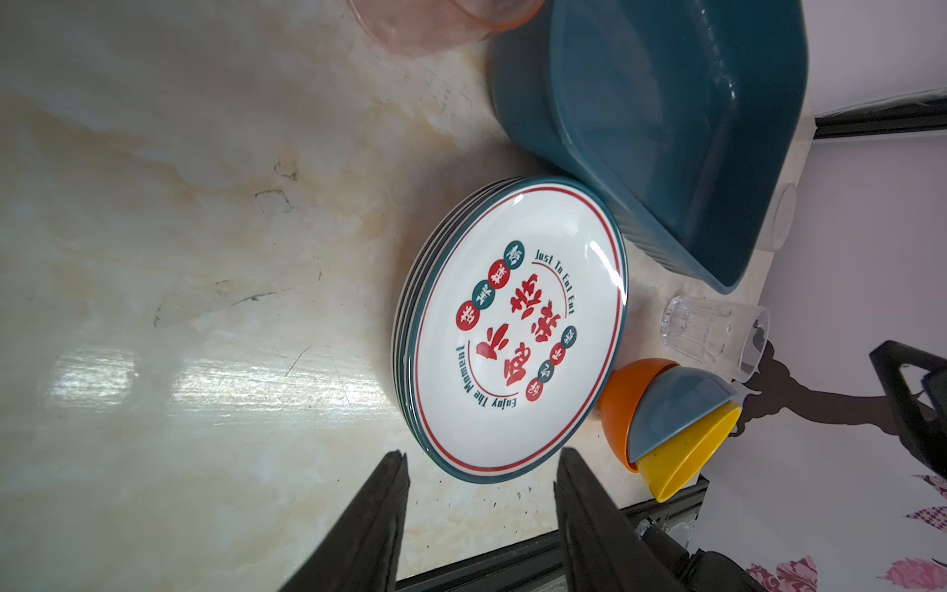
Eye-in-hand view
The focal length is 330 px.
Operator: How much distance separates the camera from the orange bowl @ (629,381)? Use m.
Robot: I'd say 0.329 m.
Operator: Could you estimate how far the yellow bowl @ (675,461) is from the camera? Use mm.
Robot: The camera is 276 mm from the yellow bowl @ (675,461).
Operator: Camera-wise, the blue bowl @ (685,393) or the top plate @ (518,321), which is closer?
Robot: Pretty sure it's the top plate.
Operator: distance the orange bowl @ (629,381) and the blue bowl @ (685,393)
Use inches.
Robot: roughly 1.9 in
